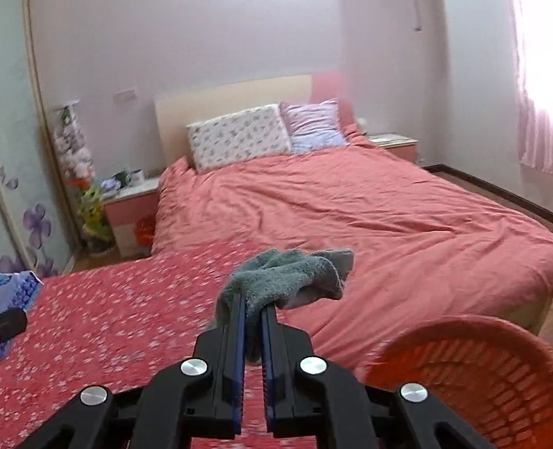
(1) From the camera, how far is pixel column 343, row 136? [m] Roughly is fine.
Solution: 2.3 m.
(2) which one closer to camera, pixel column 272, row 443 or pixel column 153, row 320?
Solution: Pixel column 272, row 443.
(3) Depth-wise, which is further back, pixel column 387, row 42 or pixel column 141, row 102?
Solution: Pixel column 387, row 42.
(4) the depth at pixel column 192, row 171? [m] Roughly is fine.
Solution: 2.0 m.
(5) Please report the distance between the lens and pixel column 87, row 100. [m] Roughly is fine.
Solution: 1.9 m.
